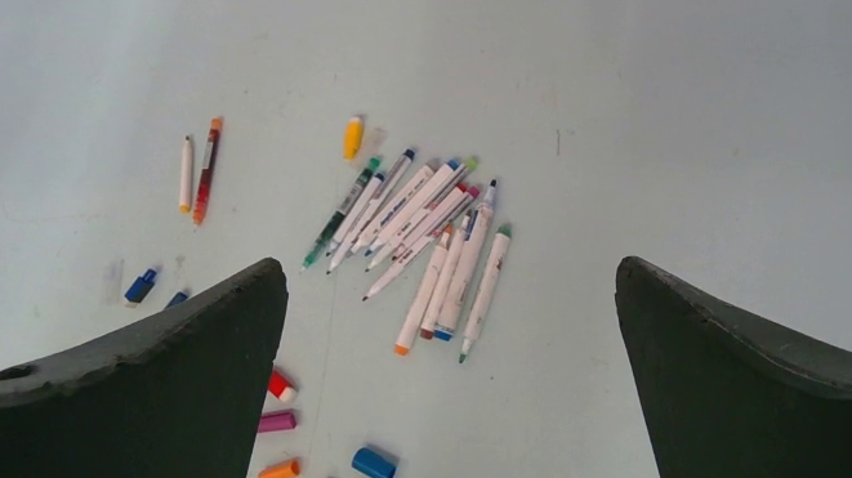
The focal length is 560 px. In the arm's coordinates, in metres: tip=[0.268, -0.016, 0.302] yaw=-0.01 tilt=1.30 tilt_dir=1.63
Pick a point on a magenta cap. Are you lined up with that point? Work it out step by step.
Magenta cap: pixel (275, 421)
Spot straight below the gripper: (556, 374)
Offset right in the image ≈ -0.226 m
Offset up in the image ≈ -0.031 m
Image right, in the arm's axes = (cos(yaw), sin(yaw)) = (cos(-0.01), sin(-0.01)) = (1.000, -0.010)
Image up, in the arm's axes = (-sin(yaw), cos(yaw)) = (0.010, 1.000)
Move = offset right × image right + offset up × image up = -0.226 × (1.000, -0.010) + (-0.031) × (0.010, 1.000) = (-0.226, -0.029) m
Target = tip + move = (0.268, -0.016) + (-0.226, -0.029) = (0.042, -0.045) m
Distance to move = √((-0.226)² + (-0.029)²) = 0.228 m
Lined up (within 0.02 m)? 0.228 ≥ 0.02, so no
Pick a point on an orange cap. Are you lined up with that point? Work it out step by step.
Orange cap: pixel (281, 470)
Spot straight below the gripper: (556, 374)
Offset right in the image ≈ -0.216 m
Offset up in the image ≈ -0.067 m
Image right, in the arm's axes = (cos(yaw), sin(yaw)) = (cos(-0.01), sin(-0.01)) = (1.000, -0.010)
Image up, in the arm's axes = (-sin(yaw), cos(yaw)) = (0.010, 1.000)
Move = offset right × image right + offset up × image up = -0.216 × (1.000, -0.010) + (-0.067) × (0.010, 1.000) = (-0.217, -0.065) m
Target = tip + move = (0.268, -0.016) + (-0.217, -0.065) = (0.051, -0.081) m
Distance to move = √((-0.217)² + (-0.065)²) = 0.227 m
Lined up (within 0.02 m)? 0.227 ≥ 0.02, so no
